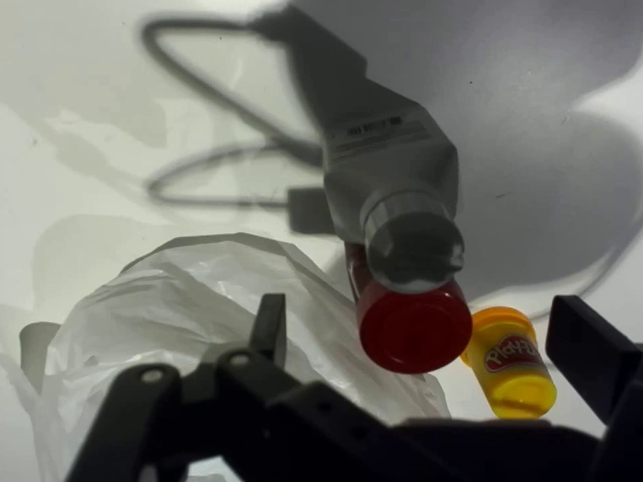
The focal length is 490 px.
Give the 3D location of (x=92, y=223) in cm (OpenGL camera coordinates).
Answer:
(-13.4, 1.0, -28.8)

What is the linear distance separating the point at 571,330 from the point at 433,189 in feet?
0.224

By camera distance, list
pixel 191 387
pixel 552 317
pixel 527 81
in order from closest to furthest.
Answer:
pixel 191 387 → pixel 552 317 → pixel 527 81

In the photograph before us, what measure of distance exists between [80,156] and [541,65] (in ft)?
0.794

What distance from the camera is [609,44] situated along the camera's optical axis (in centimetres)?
23.5

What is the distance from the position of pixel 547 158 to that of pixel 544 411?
0.140 meters

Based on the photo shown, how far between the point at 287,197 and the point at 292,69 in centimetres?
7.0

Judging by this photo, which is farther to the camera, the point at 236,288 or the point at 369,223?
the point at 236,288

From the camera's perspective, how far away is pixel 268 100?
250 mm

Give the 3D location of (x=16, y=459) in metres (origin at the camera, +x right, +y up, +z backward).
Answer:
(-0.248, -0.178, -0.401)

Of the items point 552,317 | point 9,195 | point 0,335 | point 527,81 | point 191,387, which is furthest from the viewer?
point 0,335

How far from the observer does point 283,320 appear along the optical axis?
143mm

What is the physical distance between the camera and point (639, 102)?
25.0 cm

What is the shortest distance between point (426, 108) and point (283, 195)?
0.090 m

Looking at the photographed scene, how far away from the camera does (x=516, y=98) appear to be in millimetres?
249

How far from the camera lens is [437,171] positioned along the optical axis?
19.2 cm

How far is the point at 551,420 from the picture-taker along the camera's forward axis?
0.383 metres

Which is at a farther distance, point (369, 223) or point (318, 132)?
point (318, 132)

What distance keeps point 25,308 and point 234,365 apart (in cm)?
27.1

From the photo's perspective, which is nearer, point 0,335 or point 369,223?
point 369,223

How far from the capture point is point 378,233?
6.75 inches

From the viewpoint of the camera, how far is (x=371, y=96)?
24.9 centimetres

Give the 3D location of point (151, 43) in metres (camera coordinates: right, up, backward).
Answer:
(-0.081, 0.094, -0.236)
